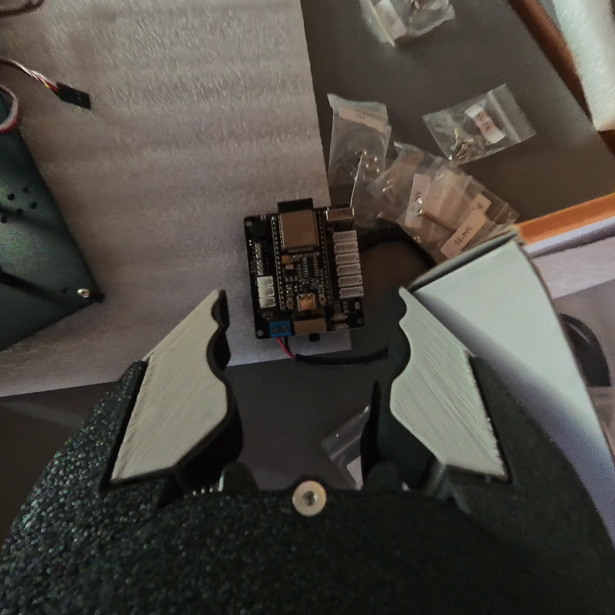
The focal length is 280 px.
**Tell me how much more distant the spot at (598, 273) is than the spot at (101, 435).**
About 1 in.

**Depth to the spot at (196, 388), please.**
About 3 in.

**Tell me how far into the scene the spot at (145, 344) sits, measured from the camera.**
About 6 in.

